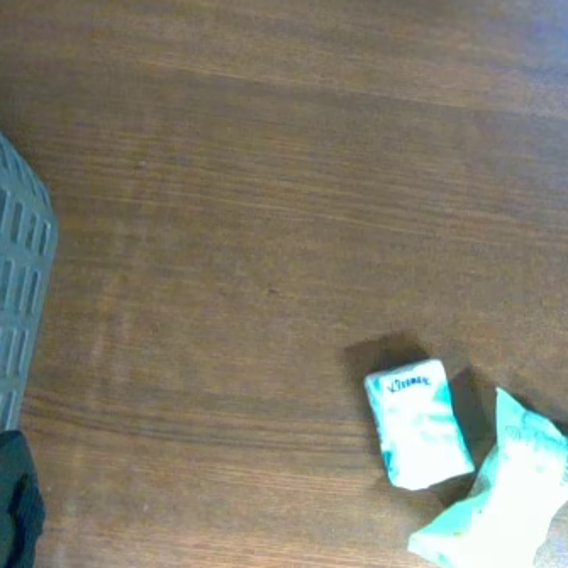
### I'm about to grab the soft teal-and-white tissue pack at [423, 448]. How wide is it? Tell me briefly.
Around 4.9 centimeters across.

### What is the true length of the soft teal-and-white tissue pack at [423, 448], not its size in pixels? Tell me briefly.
I'd say 7.5 centimeters.

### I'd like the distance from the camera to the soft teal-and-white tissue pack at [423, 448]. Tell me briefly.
Its depth is about 35.1 centimeters.

